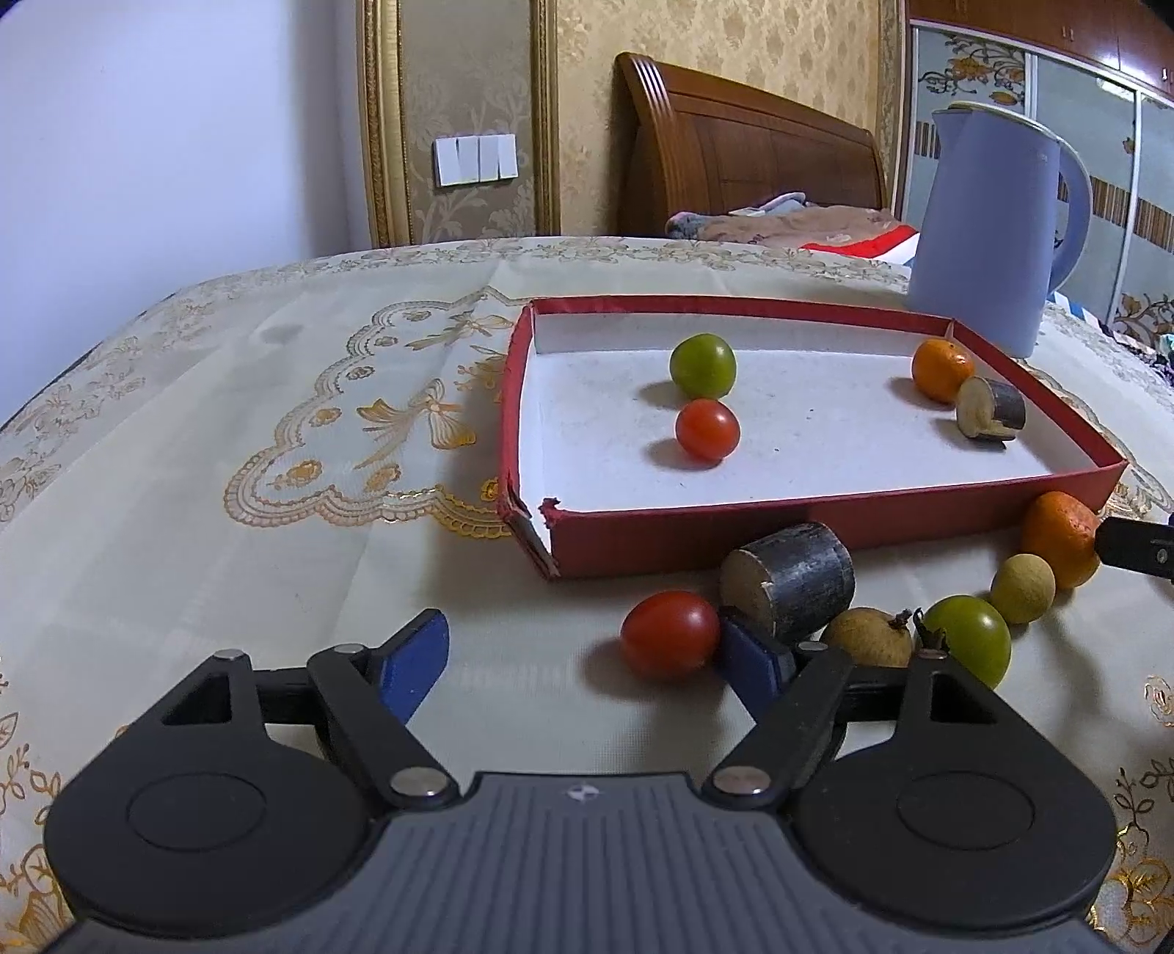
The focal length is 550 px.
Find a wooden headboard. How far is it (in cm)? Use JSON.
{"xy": [719, 144], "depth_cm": 120.1}
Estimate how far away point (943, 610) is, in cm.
13.5
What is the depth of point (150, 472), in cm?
22.9
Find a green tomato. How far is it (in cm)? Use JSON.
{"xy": [703, 365], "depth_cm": 26.3}
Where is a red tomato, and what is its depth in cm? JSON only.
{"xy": [670, 630], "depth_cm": 13.3}
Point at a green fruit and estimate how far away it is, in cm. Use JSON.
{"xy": [972, 627], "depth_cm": 12.6}
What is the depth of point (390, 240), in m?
0.810
